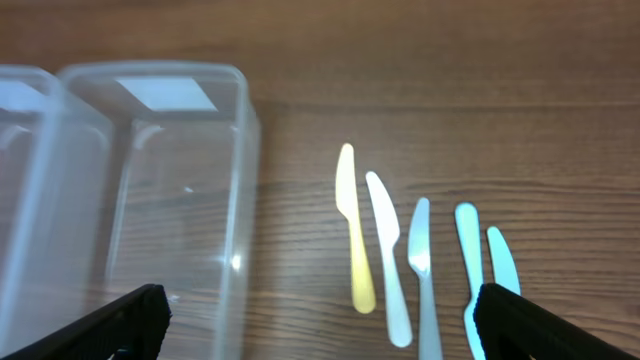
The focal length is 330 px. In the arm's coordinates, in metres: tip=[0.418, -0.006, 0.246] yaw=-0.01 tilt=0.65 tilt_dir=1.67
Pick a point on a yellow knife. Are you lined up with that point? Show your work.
Yellow knife: pixel (363, 294)
Where the gripper would land, going straight down: (337, 264)
Offset right in the image ≈ 0.026 m
Offset up in the image ≈ -0.030 m
Image right, in the arm's axes = (cos(yaw), sin(yaw)) = (cos(-0.01), sin(-0.01)) = (1.000, -0.010)
Image up, in the arm's axes = (-sin(yaw), cos(yaw)) = (0.010, 1.000)
Move = offset right × image right + offset up × image up = 0.026 × (1.000, -0.010) + (-0.030) × (0.010, 1.000) = (0.026, -0.030) m
Goal = tip + move = (0.418, -0.006) + (0.026, -0.030) = (0.444, -0.036) m
Distance to move = √(0.026² + (-0.030)²) = 0.040 m
Lined up (within 0.02 m)? 0.040 ≥ 0.02, so no
